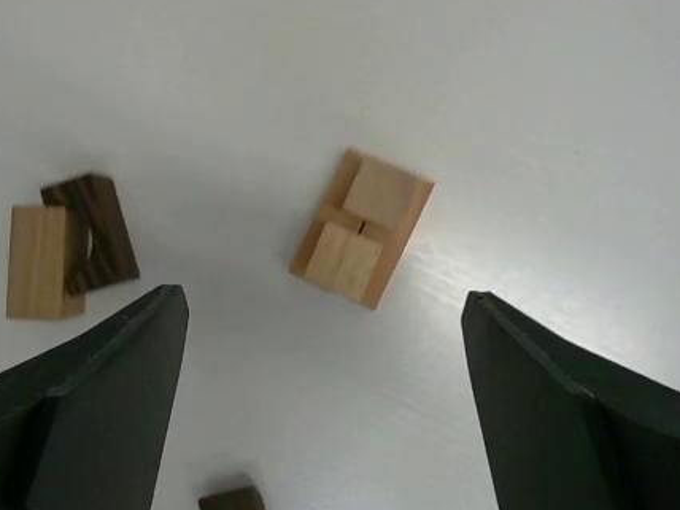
The spot at pixel (274, 320) appears at a camera distance of 13.6 inches.
The camera is separated from the spot at pixel (126, 498) by 4.5 inches.
From the spot at pixel (188, 78) to the spot at pixel (620, 124) it is 9.5 inches.
